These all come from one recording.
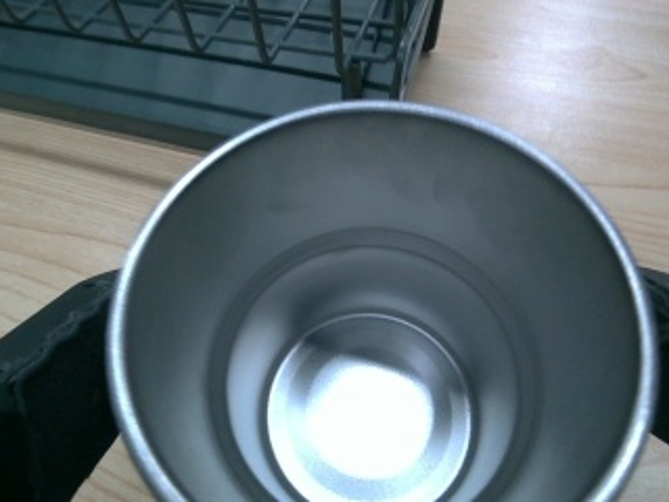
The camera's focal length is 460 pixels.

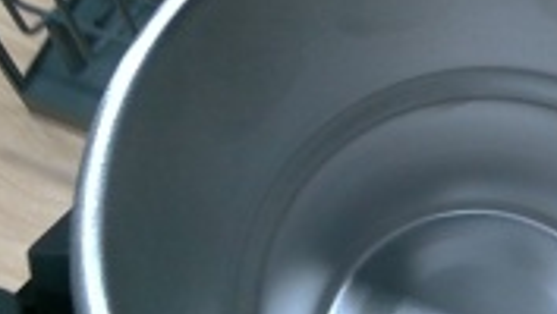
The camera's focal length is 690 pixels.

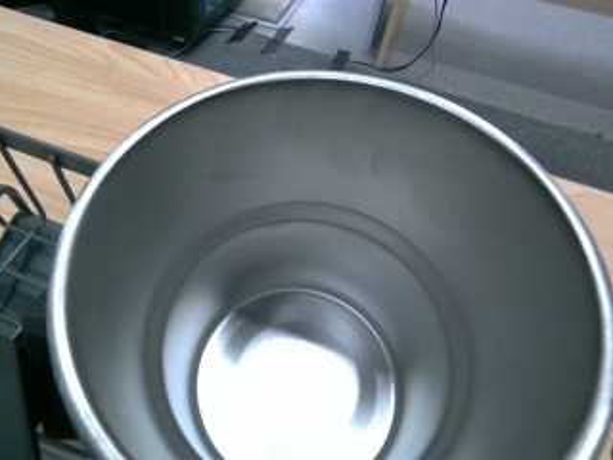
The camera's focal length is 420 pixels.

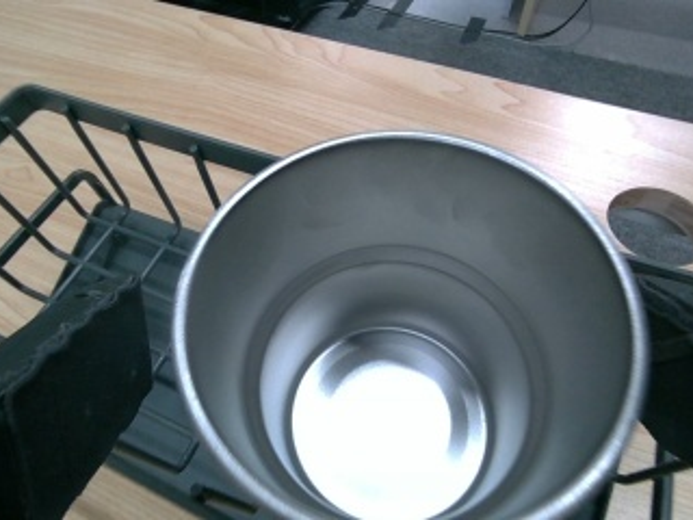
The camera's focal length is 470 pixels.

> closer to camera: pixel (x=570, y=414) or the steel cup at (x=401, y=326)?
pixel (x=570, y=414)
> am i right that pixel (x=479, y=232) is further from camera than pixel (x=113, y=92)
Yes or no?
no
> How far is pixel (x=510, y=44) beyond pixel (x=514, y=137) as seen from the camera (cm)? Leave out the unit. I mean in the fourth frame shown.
111.0
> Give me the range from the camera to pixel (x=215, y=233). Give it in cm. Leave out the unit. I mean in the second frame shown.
7.9
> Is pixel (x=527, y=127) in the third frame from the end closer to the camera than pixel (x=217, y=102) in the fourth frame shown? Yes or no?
yes
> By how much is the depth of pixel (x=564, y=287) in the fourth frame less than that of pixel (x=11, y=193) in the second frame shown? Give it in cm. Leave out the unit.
19.6
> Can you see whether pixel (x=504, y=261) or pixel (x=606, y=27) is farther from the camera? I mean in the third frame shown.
pixel (x=606, y=27)
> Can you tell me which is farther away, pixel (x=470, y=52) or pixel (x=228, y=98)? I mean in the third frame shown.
pixel (x=470, y=52)
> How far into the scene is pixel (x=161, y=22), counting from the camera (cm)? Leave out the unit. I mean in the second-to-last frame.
132.1
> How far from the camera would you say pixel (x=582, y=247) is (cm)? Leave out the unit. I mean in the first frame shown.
6.6
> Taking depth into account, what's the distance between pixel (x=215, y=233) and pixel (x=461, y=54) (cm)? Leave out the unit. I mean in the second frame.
3.8
